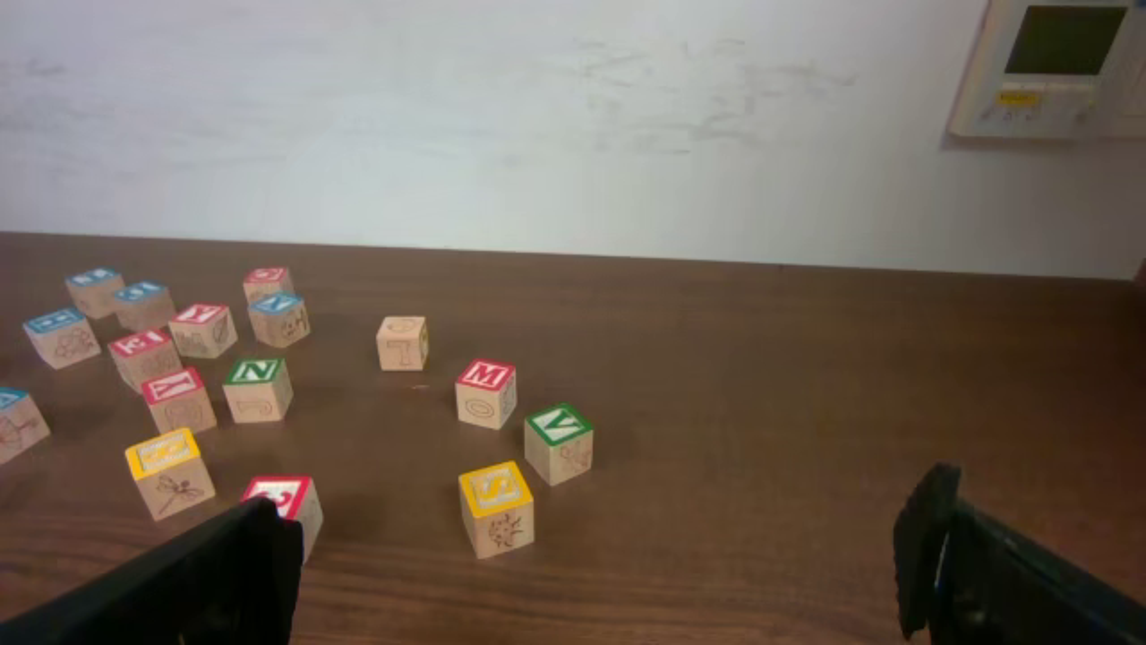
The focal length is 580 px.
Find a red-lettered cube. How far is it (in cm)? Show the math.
Location: (205, 337)
Edges: (194, 304), (213, 356)
Size in the image = √((213 - 194)² + (356 - 304)²) = 55 px
Actual size ≈ 4.3 cm
Depth = focal length × actual size / size in the image = 580 × 4.3 / 55 = 45.3 cm
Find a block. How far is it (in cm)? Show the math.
Location: (495, 491)
Edges: (486, 467), (509, 548)
Size in the image = √((509 - 486)² + (548 - 467)²) = 84 px
Actual size ≈ 4.1 cm
Depth = focal length × actual size / size in the image = 580 × 4.1 / 84 = 28.3 cm
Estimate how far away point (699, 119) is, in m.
0.551
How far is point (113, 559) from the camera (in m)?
0.284
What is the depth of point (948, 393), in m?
0.425
